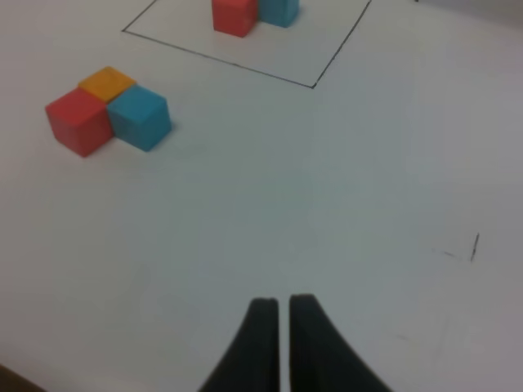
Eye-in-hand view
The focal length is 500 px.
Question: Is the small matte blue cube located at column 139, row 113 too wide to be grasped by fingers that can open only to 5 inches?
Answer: No

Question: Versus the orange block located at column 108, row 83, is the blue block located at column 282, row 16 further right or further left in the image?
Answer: Right

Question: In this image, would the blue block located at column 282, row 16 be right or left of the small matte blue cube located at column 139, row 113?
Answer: Right

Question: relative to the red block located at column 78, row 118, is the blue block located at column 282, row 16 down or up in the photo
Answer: Up

